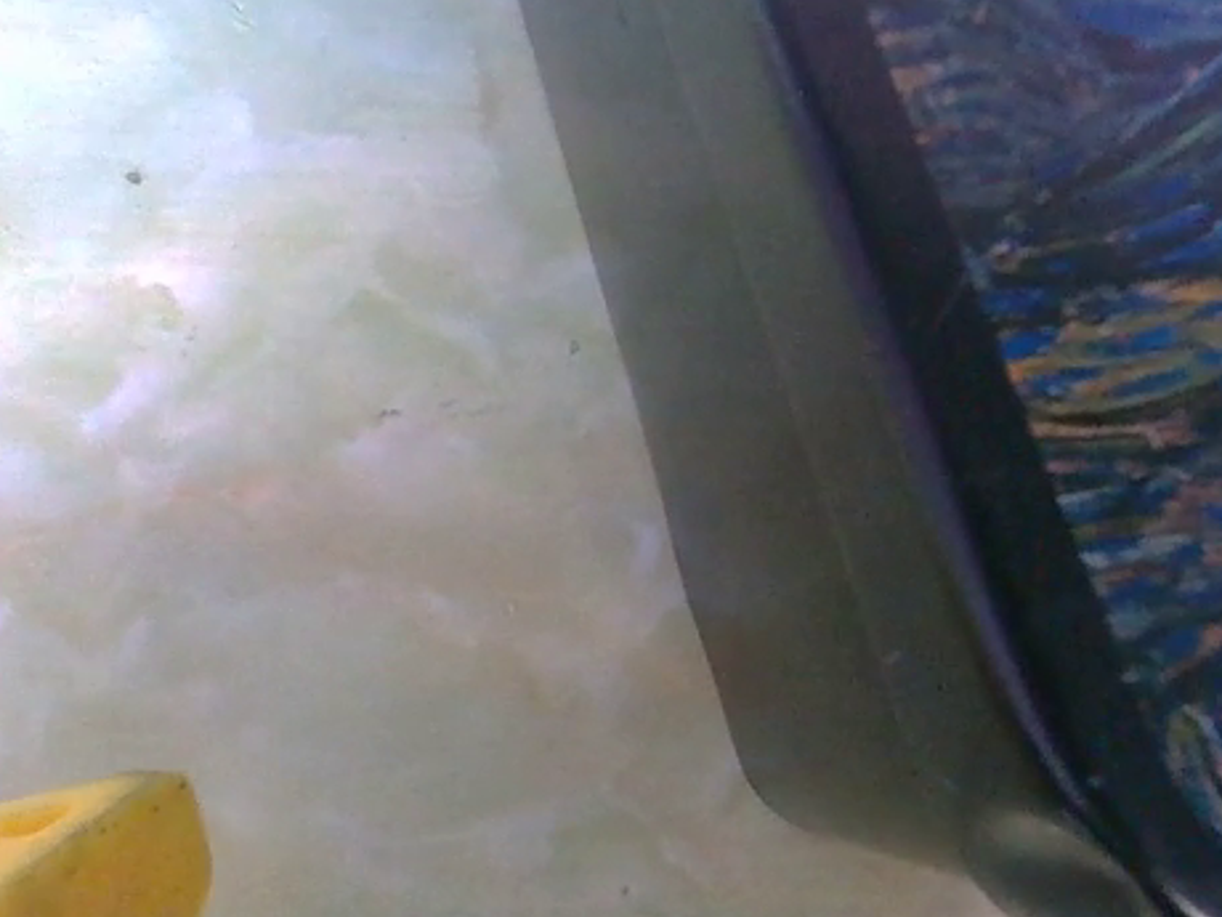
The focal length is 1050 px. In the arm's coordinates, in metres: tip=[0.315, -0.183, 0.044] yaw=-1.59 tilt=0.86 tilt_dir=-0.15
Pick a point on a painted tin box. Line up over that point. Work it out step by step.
Painted tin box: pixel (1180, 386)
Going straight down, the gripper lands at: (676, 771)
Error right in the image ≈ 0.014 m
Error up in the image ≈ 0.016 m
Image right, in the arm's axes = (cos(yaw), sin(yaw)) = (cos(-1.59), sin(-1.59)) = (-0.019, -1.000)
Image up, in the arm's axes = (-sin(yaw), cos(yaw)) = (1.000, -0.019)
Move = error right * image right + error up * image up = 0.014 * (-0.019, -1.000) + 0.016 * (1.000, -0.019) = (0.016, -0.014) m
Goal = tip + move = (0.315, -0.183) + (0.016, -0.014) = (0.331, -0.197) m
Length of the move = sqrt(0.016^2 + (-0.014)^2) = 0.021 m
Lined up before moving (within 0.02 m)? 0.021 >= 0.02, so no
